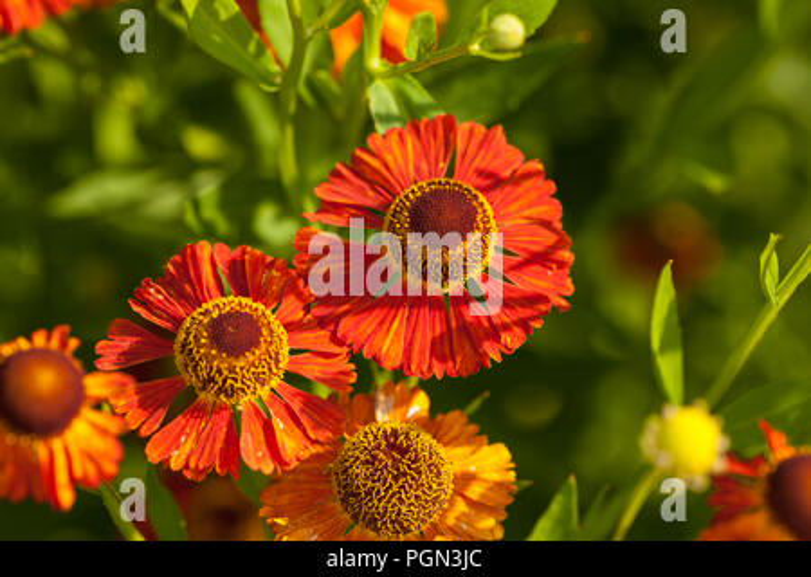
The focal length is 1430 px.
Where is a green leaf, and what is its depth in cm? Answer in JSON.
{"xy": [667, 338], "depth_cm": 24.1}
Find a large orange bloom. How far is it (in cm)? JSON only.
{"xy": [440, 206], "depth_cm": 24.7}
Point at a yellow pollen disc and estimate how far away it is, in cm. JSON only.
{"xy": [391, 478], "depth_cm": 24.3}
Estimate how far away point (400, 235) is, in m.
0.25
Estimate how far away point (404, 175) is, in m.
0.25
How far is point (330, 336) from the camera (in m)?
0.24
